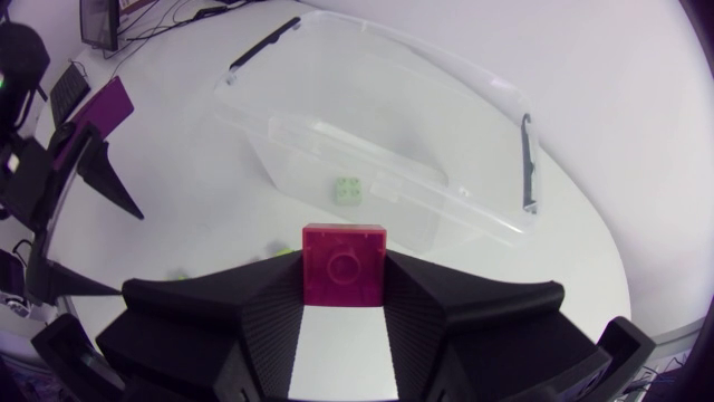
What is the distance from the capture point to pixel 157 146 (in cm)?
34.4

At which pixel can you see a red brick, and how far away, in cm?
[344,262], 9.2 cm

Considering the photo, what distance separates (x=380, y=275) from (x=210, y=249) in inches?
10.73

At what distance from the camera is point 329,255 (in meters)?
0.09

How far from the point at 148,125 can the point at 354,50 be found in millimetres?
396

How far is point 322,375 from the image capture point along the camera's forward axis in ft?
0.76

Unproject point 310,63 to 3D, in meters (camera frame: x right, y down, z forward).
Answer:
(-0.046, -0.160, 0.295)

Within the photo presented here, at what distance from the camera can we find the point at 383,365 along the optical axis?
0.797 ft

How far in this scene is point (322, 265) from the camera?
0.302 ft

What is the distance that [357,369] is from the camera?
0.24 m

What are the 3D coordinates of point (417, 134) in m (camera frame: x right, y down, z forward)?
(0.099, -0.075, 0.339)

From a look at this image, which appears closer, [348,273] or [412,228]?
[348,273]

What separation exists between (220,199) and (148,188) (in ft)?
0.45

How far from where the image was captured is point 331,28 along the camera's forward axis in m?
0.26

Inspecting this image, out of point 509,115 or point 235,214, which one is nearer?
point 509,115

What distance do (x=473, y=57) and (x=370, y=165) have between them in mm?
473

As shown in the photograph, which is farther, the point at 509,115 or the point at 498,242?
the point at 498,242

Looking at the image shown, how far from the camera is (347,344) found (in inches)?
9.94
